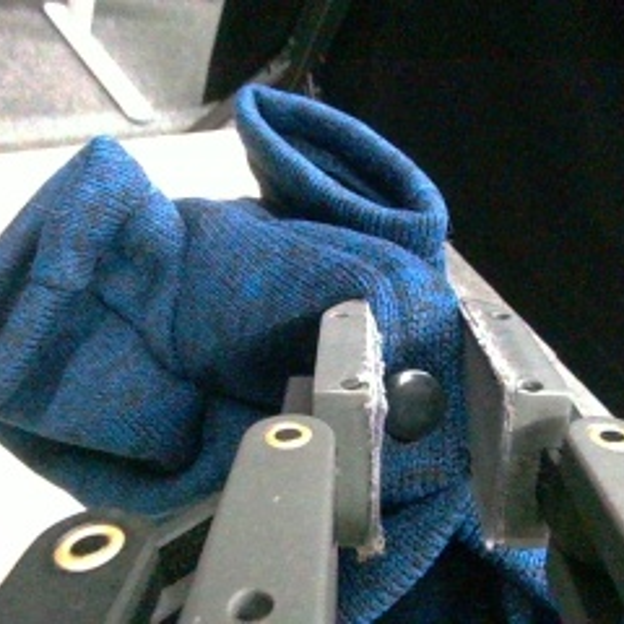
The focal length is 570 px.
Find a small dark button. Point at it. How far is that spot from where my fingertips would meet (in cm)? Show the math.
Where the fingertips would meet: at (418, 344), depth ≈ 11.2 cm
Small dark button: at (414, 399), depth ≈ 10.3 cm
Ahead = object depth - fingertip depth = 10.3 - 11.2 = -0.9 cm
Right of the fingertips ≈ -0.1 cm
Down from the fingertips ≈ 0.9 cm
Straight-line distance = √(ahead² + right² + down²) = √((-0.9)² + (-0.1)² + 0.9²) = 1.3 cm
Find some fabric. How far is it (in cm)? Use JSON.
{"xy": [206, 339], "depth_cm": 11.4}
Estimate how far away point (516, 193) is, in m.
1.38
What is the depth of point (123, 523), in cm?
6.0
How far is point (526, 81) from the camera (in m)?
1.29
